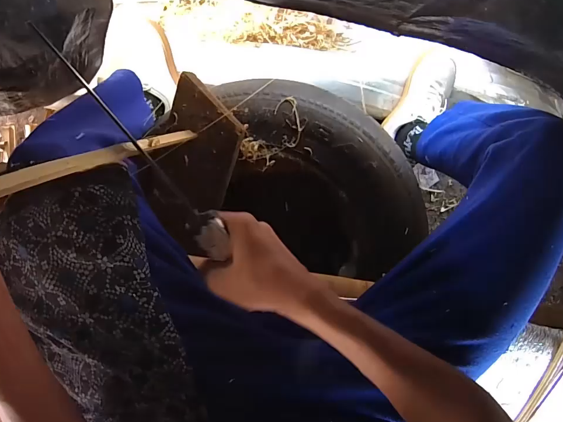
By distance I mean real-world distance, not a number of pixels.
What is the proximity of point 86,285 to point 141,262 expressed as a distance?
0.056m

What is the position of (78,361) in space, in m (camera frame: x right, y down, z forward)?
(-0.191, 0.152, 0.290)

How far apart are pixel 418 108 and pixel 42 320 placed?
73.8 cm

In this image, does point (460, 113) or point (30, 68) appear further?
point (460, 113)

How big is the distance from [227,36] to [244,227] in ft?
2.122

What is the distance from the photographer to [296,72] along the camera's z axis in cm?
76.1

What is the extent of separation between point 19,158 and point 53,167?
6.18 inches

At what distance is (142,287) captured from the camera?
0.288m

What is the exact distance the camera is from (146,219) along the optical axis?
393 millimetres

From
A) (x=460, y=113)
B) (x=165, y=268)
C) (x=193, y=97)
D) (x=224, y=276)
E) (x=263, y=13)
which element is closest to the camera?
(x=224, y=276)

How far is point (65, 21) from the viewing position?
0.421 m

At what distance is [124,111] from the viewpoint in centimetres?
52.4

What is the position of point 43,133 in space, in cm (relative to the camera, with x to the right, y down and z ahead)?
(-29.9, -10.5, 37.8)

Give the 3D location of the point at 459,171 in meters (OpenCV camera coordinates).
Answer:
(0.276, -0.058, 0.496)

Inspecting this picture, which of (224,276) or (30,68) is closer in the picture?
(224,276)

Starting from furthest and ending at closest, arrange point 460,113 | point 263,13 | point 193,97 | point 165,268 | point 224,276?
point 263,13
point 460,113
point 193,97
point 165,268
point 224,276

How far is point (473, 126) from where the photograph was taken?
48.6cm

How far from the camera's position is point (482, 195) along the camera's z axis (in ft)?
1.174

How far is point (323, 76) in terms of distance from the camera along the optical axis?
0.764 metres

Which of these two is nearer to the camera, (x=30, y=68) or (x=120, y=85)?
(x=30, y=68)

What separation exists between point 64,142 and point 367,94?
64.2 cm

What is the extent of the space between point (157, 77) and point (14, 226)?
69.7 cm

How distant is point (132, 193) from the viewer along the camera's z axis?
0.338 m
